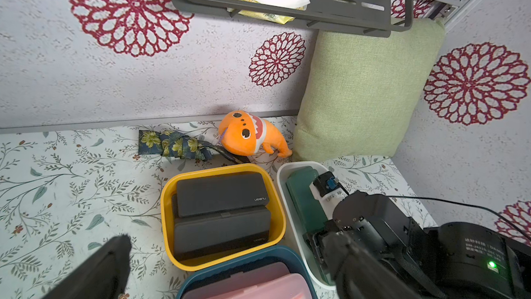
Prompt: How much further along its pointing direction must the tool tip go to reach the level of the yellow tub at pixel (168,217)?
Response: 0.223 metres.

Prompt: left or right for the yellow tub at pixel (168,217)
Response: Left.

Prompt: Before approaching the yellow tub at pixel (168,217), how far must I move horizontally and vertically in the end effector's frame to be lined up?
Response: Left: 0.122 metres; down: 0.236 metres.

